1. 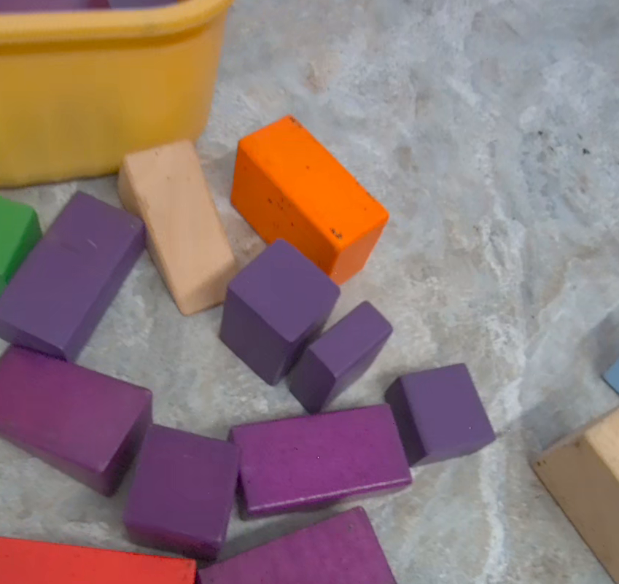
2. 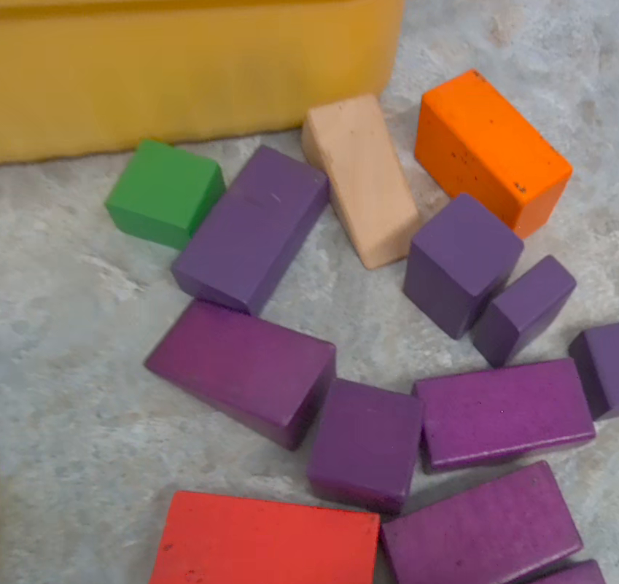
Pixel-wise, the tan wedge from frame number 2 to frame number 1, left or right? left
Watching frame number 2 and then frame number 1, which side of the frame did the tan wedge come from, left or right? right
